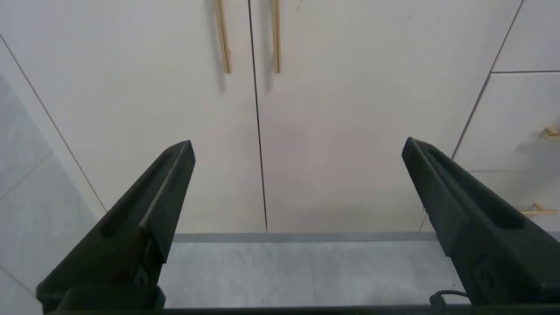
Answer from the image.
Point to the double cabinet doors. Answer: (351, 114)
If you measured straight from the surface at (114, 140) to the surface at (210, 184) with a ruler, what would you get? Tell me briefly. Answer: Somewhere around 21.8 cm.
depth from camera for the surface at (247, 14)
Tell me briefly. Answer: Estimated at 43.7 cm.
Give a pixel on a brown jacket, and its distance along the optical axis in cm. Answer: I'd need a view that shows the brown jacket, and this one doesn't.
